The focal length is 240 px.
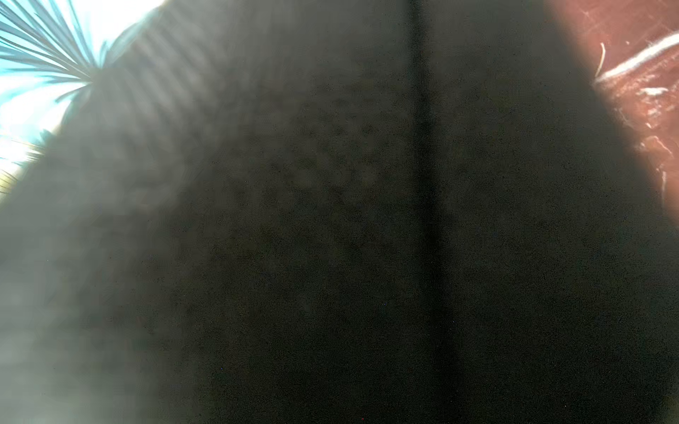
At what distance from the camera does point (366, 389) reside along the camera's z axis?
58 mm

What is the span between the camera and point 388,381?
0.061 m

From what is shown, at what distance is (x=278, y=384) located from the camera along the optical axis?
0.049 m

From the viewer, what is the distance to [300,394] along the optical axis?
0.161 ft

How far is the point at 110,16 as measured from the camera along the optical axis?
438mm

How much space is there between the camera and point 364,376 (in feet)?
0.188

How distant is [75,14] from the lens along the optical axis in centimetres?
43.0

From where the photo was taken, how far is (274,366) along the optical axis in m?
0.055

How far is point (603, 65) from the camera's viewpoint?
240mm
